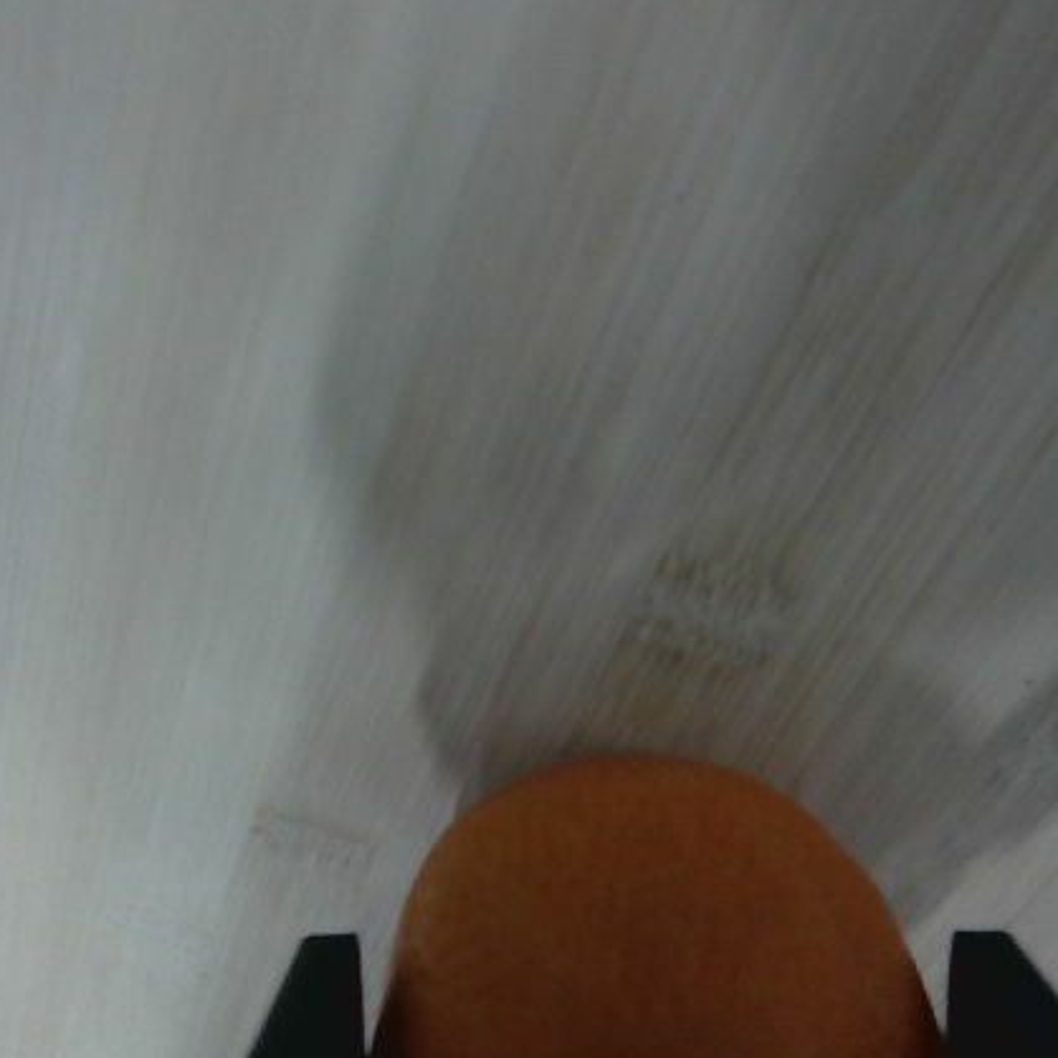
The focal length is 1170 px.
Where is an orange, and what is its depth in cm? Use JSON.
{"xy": [649, 975], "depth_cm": 12.5}
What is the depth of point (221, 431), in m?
0.14
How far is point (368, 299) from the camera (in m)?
0.13
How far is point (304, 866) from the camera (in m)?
0.18
